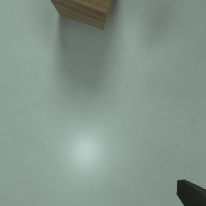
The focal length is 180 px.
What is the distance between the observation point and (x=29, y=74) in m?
0.243

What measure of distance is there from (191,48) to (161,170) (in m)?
0.179

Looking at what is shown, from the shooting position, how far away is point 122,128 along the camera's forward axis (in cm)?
25.9

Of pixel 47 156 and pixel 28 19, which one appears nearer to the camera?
pixel 28 19

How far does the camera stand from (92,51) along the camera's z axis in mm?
241

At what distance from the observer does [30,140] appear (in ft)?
0.844

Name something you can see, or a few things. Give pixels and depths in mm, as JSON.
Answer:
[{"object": "block", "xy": [83, 2], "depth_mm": 174}]

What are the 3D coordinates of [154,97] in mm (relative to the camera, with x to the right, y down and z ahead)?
(73, -8, 254)

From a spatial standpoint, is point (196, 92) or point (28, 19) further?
point (196, 92)

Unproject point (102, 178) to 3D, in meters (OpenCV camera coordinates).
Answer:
(-0.001, 0.113, 0.270)

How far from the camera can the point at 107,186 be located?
0.893 feet

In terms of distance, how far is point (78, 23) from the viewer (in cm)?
23.5

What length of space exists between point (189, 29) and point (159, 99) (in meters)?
0.101

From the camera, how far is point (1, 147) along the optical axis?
25.7 cm

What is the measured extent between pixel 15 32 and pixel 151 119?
0.724 feet

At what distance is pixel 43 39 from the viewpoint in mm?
237

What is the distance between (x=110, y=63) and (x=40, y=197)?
0.735 ft
